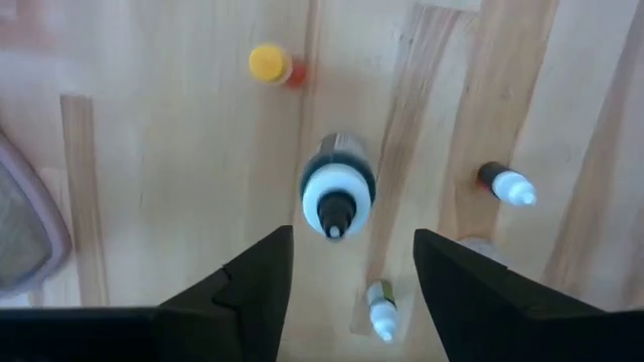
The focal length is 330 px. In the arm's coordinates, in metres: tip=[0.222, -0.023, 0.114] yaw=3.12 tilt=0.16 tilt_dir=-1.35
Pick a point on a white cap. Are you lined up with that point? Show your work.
White cap: pixel (338, 191)
Spot straight below the gripper: (353, 232)
Gap right in the picture ≈ -0.005 m
Gap up in the picture ≈ 0.014 m
Picture right, in the arm's axes = (cos(yaw), sin(yaw)) = (cos(3.12), sin(3.12)) = (-1.000, 0.022)
Picture up, in the arm's axes = (-sin(yaw), cos(yaw)) = (-0.022, -1.000)
Move = gap right × picture right + gap up × picture up = -0.005 × (-1.000, 0.022) + 0.014 × (-0.022, -1.000) = (0.005, -0.014) m
New position = tip + move = (0.222, -0.023) + (0.005, -0.014) = (0.227, -0.037) m
Length of the move = √(0.005² + (-0.014)²) = 0.015 m
Lined up (within 0.02 m)? 0.015 < 0.02, so yes
